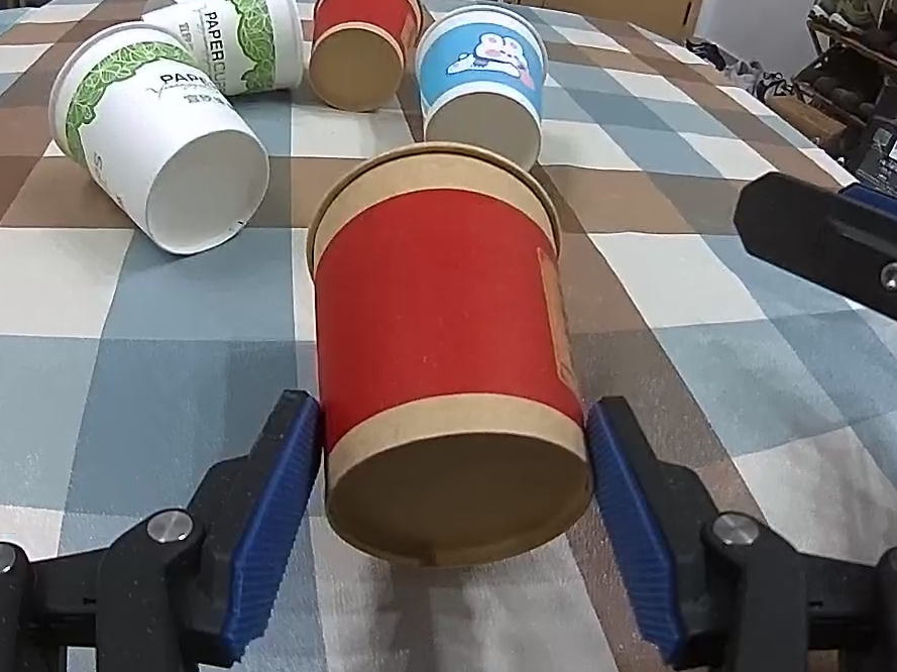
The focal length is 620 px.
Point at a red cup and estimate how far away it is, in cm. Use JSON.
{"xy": [455, 443], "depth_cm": 10.4}
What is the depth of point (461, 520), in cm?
11.9
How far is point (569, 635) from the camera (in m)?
0.14
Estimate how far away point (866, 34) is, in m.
1.82
